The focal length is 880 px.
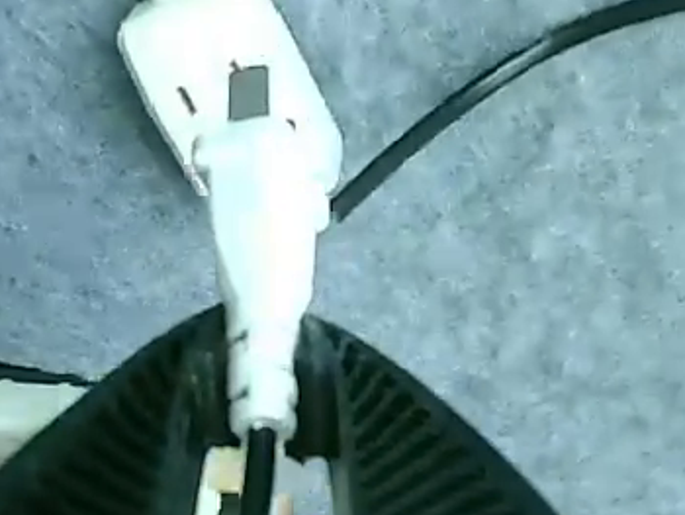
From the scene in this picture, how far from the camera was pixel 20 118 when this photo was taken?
0.197 metres

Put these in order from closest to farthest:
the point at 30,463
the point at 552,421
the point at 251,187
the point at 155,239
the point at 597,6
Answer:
the point at 30,463
the point at 251,187
the point at 597,6
the point at 155,239
the point at 552,421

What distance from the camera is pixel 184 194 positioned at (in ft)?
0.676

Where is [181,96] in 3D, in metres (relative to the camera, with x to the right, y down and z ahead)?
(-0.032, -0.032, 0.173)

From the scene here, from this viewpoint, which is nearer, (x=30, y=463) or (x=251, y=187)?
(x=30, y=463)

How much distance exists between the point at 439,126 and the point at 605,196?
0.044 metres

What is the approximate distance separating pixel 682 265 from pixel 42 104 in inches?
6.02

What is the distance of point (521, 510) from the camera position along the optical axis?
0.093 meters

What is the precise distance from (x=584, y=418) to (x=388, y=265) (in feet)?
0.234

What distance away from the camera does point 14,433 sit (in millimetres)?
219

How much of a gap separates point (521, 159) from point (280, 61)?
0.198ft

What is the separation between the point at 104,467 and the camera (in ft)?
0.318

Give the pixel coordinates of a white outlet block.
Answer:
(214,63)

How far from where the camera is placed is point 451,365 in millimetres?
232

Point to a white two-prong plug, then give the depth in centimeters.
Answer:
[267,224], 12.6 centimeters

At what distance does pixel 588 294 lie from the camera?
21.8cm

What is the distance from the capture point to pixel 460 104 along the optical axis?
18.4 centimetres

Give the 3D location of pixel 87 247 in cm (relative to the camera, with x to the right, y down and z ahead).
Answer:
(-6.2, -0.2, 21.5)

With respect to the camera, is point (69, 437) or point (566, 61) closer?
point (69, 437)
